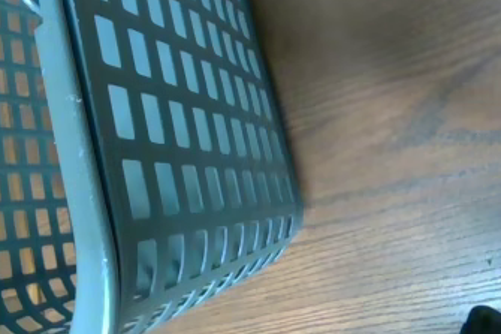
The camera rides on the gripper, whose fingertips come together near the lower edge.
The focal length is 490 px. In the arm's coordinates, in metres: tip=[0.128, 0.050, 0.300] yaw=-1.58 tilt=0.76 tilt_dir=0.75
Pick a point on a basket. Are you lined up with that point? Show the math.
Basket: pixel (48, 172)
Going straight down, the gripper lands at: (454, 233)
Offset right in the image ≈ -0.355 m
Offset up in the image ≈ 0.047 m
Image right, in the arm's axes = (cos(yaw), sin(yaw)) = (cos(-1.58), sin(-1.58)) = (-0.009, -1.000)
Image up, in the arm's axes = (-sin(yaw), cos(yaw)) = (1.000, -0.009)
Move = offset right · image right + offset up · image up = -0.355 · (-0.009, -1.000) + 0.047 · (1.000, -0.009) = (0.050, 0.355) m
New position = tip + move = (0.128, 0.050) + (0.050, 0.355) = (0.178, 0.405) m
Distance to move = √(0.050² + 0.355²) = 0.359 m
Lined up (within 0.02 m)? 0.359 ≥ 0.02, so no
